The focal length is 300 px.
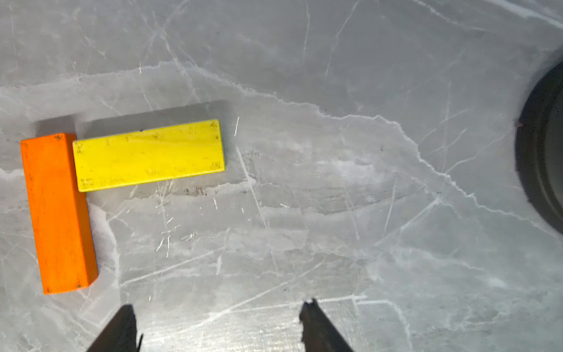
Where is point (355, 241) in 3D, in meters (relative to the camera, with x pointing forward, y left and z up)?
(0.205, -0.044, -0.037)

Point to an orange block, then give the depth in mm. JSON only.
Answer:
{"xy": [58, 212], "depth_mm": 159}

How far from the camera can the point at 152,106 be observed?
17.7 cm

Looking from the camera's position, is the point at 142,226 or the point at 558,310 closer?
the point at 142,226

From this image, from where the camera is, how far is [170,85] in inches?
7.01

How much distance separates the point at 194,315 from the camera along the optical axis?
19.0 cm

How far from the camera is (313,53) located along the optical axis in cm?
19.2

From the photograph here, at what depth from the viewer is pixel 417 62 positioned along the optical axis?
0.20m

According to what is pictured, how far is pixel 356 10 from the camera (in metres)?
0.20

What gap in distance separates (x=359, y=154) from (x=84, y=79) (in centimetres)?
18.3

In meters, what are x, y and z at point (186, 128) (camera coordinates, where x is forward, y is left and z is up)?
(0.167, 0.057, 0.026)

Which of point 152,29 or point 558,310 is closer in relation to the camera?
point 152,29

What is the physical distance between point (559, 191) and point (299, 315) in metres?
0.16

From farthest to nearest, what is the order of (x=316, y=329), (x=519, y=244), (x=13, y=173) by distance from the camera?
(x=519, y=244) → (x=13, y=173) → (x=316, y=329)

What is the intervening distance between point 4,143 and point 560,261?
35.9cm

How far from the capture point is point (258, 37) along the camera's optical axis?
18.5cm

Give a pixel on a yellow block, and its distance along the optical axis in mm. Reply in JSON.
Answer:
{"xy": [149, 155], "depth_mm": 165}

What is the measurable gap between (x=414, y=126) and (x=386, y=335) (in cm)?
12.4

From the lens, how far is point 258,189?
19.2cm
